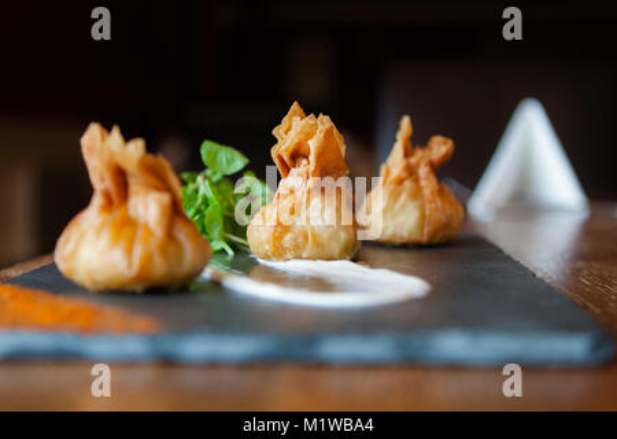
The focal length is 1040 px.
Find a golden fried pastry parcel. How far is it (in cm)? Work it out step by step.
Position in the image: (129, 221)
Endpoints: (98, 124), (144, 288)
Apparent span = √((144 − 98)² + (288 − 124)²) = 170 px
True span ≈ 5.8 cm
Distance from the camera = focal length × true span / apparent span = 1040 × 5.8 / 170 = 35.5 cm
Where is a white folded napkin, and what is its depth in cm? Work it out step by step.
Position in the image: (528, 169)
Endpoints: (490, 218), (547, 117)
Apparent span = √((547 − 490)² + (218 − 117)²) = 116 px
True span ≈ 8.7 cm
Distance from the camera = focal length × true span / apparent span = 1040 × 8.7 / 116 = 78.0 cm
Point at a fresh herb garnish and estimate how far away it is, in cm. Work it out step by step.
Position in the image: (221, 196)
Endpoints: (217, 143), (225, 251)
Apparent span = √((225 − 217)² + (251 − 143)²) = 108 px
True span ≈ 4.9 cm
Distance from the camera = focal length × true span / apparent span = 1040 × 4.9 / 108 = 47.2 cm
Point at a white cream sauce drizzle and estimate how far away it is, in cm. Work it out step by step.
Position in the image: (335, 273)
Endpoints: (203, 273), (428, 287)
Apparent span = √((428 − 203)² + (287 − 273)²) = 225 px
True span ≈ 7.6 cm
Distance from the camera = focal length × true span / apparent span = 1040 × 7.6 / 225 = 35.1 cm
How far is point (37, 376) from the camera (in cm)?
29.4
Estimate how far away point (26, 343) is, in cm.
30.3
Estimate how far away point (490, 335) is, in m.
0.306
